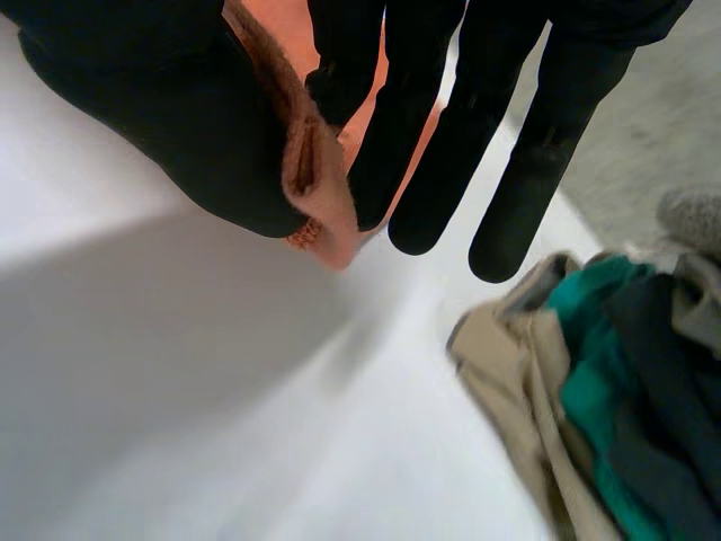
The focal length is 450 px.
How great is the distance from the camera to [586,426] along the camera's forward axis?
217 millimetres

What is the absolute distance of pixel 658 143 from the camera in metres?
0.516

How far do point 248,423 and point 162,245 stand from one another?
0.075 meters

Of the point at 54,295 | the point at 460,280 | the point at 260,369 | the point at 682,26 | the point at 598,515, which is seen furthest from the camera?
the point at 682,26

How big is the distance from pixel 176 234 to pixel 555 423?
8.06 inches

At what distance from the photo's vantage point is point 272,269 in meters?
0.198

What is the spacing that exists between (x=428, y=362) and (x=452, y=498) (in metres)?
0.065

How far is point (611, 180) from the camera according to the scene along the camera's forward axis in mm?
556

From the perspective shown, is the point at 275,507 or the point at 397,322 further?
the point at 397,322

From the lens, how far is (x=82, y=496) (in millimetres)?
119

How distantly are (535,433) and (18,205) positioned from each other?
0.804 ft

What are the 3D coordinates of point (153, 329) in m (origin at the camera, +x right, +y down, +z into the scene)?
(-0.070, 0.022, 0.152)

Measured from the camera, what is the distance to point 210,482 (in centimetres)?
14.0

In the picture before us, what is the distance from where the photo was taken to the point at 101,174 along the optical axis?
0.550 ft

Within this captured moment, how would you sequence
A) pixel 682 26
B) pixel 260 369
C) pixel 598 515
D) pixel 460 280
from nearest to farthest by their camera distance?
pixel 260 369 < pixel 598 515 < pixel 460 280 < pixel 682 26

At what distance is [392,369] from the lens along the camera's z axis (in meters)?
0.216

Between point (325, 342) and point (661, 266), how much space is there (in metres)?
0.169

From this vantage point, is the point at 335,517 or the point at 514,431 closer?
the point at 335,517

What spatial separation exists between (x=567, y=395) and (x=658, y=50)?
45.7 centimetres

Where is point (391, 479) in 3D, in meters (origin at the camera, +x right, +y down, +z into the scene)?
(0.015, 0.088, 0.184)

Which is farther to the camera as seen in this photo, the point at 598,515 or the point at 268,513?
the point at 598,515

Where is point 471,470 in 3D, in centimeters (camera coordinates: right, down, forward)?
(5.6, 9.9, 21.5)

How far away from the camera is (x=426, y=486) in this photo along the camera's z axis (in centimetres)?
19.3
